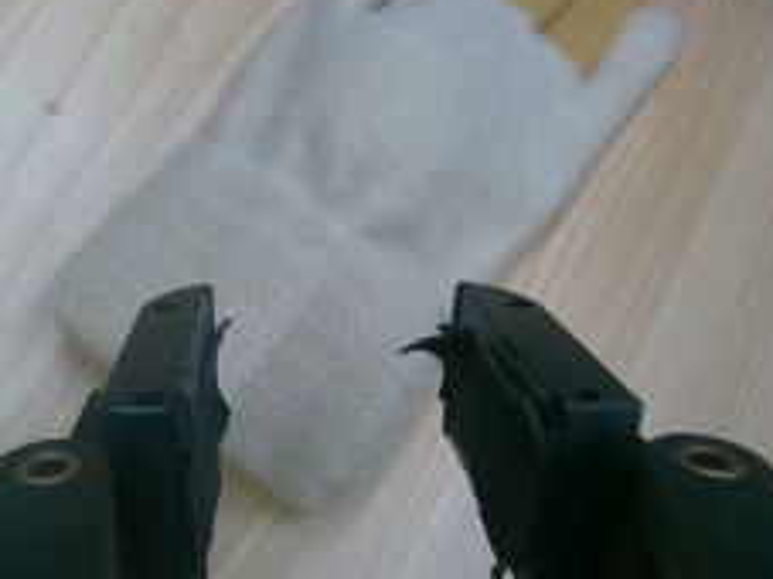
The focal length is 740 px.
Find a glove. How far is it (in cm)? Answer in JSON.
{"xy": [400, 144], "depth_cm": 15.7}
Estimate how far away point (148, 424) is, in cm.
7.7
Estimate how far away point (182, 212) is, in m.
0.16
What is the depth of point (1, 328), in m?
0.16
